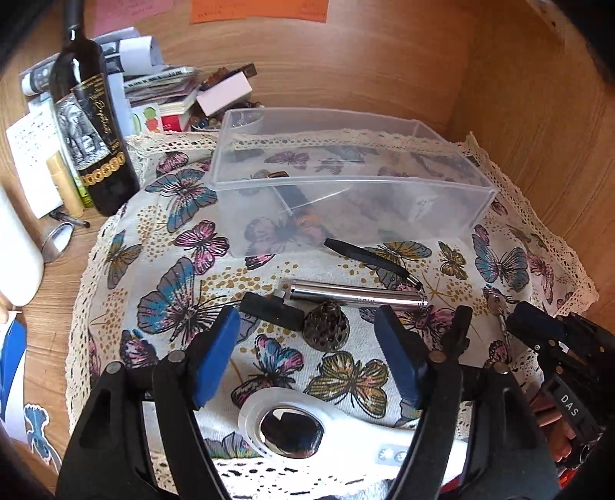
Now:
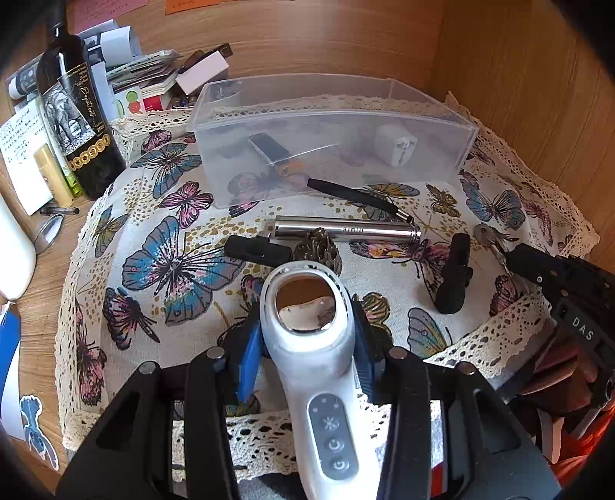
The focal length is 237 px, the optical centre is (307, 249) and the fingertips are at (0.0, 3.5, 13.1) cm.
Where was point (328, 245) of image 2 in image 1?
[339, 320]
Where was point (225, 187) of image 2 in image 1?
[242, 233]
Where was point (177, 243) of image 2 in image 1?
[192, 290]
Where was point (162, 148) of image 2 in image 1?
[178, 173]
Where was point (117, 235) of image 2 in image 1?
[131, 269]
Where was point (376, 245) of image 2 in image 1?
[384, 311]
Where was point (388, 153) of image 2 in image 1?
[406, 210]
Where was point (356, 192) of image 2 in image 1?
[370, 255]
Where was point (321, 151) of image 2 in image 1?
[340, 198]
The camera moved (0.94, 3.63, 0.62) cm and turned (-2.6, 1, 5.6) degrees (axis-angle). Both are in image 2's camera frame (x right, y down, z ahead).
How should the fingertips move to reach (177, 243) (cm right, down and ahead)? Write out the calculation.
Same point in image 1: (192, 290)
Lens distortion: too large to triangulate
Depth by eye ≈ 15.3 cm
Right of the camera ≈ -9.5 cm
Down from the camera ≈ -0.4 cm
Offset = (right, down, depth) - fingertips = (-9.5, -0.4, 15.3) - (0.0, 3.5, 13.1) = (-9.5, -3.9, 2.2) cm
Between the fingers? no
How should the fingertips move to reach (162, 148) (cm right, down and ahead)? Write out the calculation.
Same point in image 1: (178, 173)
Lens distortion: too large to triangulate
Depth by eye ≈ 22.5 cm
Right of the camera ≈ -17.4 cm
Down from the camera ≈ -12.0 cm
Offset = (right, down, depth) - fingertips = (-17.4, -12.0, 22.5) - (0.0, 3.5, 13.1) = (-17.4, -15.5, 9.4) cm
Between the fingers? no
